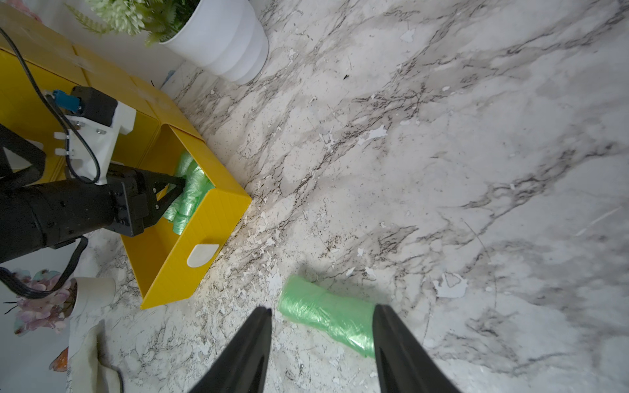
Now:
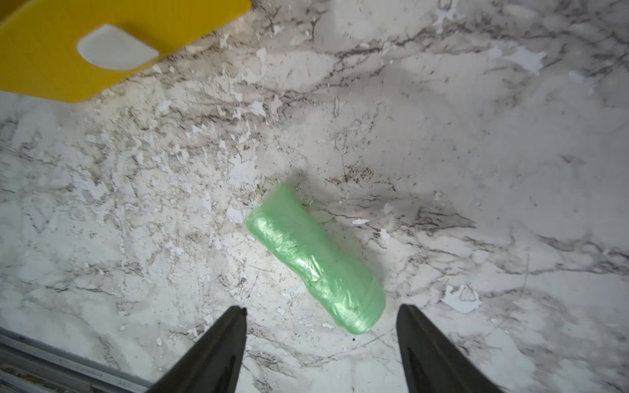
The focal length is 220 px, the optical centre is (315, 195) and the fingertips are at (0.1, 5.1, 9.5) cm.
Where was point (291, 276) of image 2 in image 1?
[329, 342]
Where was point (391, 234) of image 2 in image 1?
[372, 267]
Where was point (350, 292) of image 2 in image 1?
[352, 320]
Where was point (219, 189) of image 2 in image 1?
[266, 302]
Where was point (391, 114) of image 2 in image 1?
[332, 199]
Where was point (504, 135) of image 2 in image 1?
[393, 169]
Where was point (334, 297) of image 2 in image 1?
[345, 331]
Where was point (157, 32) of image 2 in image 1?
[216, 235]
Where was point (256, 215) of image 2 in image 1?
[281, 300]
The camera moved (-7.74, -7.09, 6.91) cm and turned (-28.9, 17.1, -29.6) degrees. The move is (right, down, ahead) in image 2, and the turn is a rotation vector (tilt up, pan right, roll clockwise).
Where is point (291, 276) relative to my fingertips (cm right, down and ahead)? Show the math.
In image 1: (329, 342)
Lens distortion: small
With the camera's turn undone = (329, 342) rotated by (28.9, -17.1, 29.6) degrees = (226, 195)
Parallax in y = 195 - 276 = -81 px
Pixels from centre = 195 - 195 = 0 px
Depth = (focal length * move down - pixels from centre * move ahead) / parallax = (220 * (-7.09) - 0 * 6.91) / (-81) = (-1559.8 - 0) / (-81) = -1559.8 / (-81) = 19.3 cm
Right of the camera ≈ -2.1 cm
Down from the camera ≈ 6.7 cm
From the fingertips = (right, down, depth) - fingertips = (-2.1, 6.7, 19.3) - (0.1, 5.1, 9.5) = (-2.2, 1.6, 9.8) cm
Is that point where the fingertips would close? no
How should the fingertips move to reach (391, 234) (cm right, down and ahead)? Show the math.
In image 1: (372, 267)
Lens distortion: small
With the camera's turn undone = (372, 267) rotated by (28.9, -17.1, 29.6) degrees = (293, 158)
Parallax in x = 293 - 391 = -98 px
Pixels from centre = 293 - 315 = -22 px
Depth = (focal length * move right - pixels from centre * move ahead) / parallax = (220 * (-7.74) - (-22) * 6.91) / (-98) = (-1702.8 - (-152.02)) / (-98) = -1550.78 / (-98) = 15.8 cm
Right of the camera ≈ 5.4 cm
Down from the camera ≈ 2.6 cm
From the fingertips = (right, down, depth) - fingertips = (5.4, 2.6, 15.8) - (0.1, 5.1, 9.5) = (5.3, -2.5, 6.3) cm
Is that point where the fingertips would close? no
